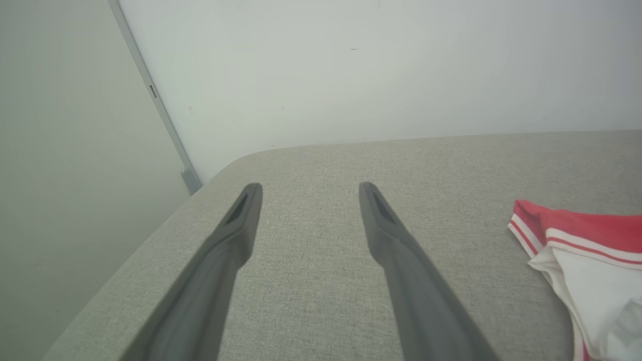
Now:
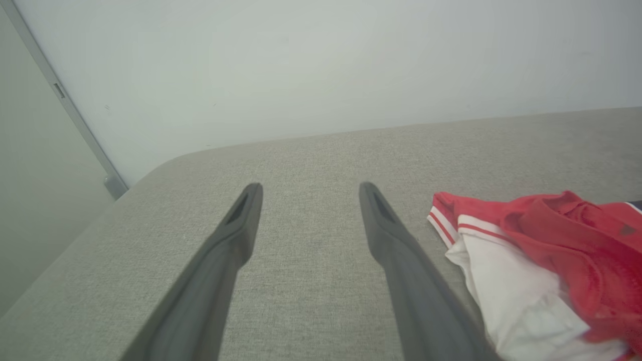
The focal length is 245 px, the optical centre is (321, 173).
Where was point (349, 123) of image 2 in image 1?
[410, 130]
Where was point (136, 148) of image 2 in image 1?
[209, 145]
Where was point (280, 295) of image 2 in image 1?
[360, 281]
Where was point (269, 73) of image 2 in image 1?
[335, 81]
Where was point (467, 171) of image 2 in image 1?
[546, 183]
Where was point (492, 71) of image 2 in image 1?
[570, 82]
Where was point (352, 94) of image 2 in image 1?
[415, 102]
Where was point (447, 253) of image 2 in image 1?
[531, 262]
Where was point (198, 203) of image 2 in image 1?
[276, 195]
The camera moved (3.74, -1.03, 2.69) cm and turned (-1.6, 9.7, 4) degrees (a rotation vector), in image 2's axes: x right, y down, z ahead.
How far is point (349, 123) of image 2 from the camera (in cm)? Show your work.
Match in image 1: (410, 130)
Lens distortion: small
Without the rotation = (410, 130) rotated by (1.6, -9.7, -4) degrees = (362, 120)
Parallax in x = 362 - 349 = 13 px
Pixels from centre = 362 - 321 = 41 px
Depth = (focal length * move right - pixels from centre * move ahead) / parallax = (245 * 3.74 - 41 * 2.69) / 13 = (916.3 - 110.29) / 13 = 806.01 / 13 = 62.0 cm
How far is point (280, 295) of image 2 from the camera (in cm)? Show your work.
Match in image 1: (360, 281)
Lens distortion: small
Without the rotation = (360, 281) rotated by (1.6, -9.7, -4) degrees = (325, 270)
Parallax in x = 325 - 280 = 45 px
Pixels from centre = 325 - 321 = 4 px
Depth = (focal length * move right - pixels from centre * move ahead) / parallax = (245 * 3.74 - 4 * 2.69) / 45 = (916.3 - 10.76) / 45 = 905.54 / 45 = 20.1 cm
